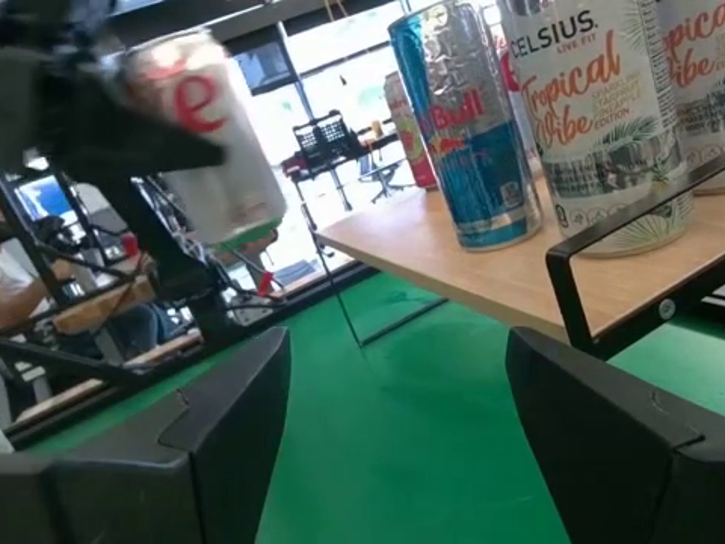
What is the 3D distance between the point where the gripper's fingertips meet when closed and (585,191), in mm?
147

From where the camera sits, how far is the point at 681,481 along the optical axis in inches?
2.26

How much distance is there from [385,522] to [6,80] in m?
0.32

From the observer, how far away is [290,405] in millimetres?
528

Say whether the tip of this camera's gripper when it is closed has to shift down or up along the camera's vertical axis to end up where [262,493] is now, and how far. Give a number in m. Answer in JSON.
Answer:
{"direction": "down", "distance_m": 0.020}

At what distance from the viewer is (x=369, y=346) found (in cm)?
59.2

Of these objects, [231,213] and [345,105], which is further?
[345,105]

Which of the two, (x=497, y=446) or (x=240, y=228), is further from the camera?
(x=497, y=446)

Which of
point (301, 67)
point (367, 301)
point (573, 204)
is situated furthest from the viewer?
point (301, 67)

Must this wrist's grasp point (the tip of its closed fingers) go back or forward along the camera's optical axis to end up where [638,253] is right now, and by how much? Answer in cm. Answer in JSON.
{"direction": "forward", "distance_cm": 10.6}

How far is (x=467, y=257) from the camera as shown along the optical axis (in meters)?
0.29

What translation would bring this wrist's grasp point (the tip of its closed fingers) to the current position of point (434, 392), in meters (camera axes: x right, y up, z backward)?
(0.055, -0.092, -0.343)

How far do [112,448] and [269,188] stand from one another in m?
0.24

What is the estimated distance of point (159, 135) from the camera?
0.26 meters

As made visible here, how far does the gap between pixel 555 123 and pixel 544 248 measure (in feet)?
0.23

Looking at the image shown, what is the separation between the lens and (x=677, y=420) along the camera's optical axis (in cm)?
6.4

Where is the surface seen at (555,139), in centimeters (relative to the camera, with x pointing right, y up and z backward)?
(8.5, 5.8, -21.6)

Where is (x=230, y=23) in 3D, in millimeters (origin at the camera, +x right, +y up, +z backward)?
(-818, 1540, -3034)

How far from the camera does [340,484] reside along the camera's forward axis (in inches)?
14.95

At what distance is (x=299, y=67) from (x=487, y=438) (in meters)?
3.21

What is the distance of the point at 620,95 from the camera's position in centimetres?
19.4

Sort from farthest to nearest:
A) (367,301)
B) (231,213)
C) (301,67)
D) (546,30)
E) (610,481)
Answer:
(301,67) > (367,301) > (231,213) > (546,30) > (610,481)

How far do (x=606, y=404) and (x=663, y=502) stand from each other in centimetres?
1.4

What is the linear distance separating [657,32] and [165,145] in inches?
9.27

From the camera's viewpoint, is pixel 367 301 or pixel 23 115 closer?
pixel 23 115

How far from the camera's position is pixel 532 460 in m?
0.33

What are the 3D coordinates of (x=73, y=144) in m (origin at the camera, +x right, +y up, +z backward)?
(-0.141, 0.062, -0.238)
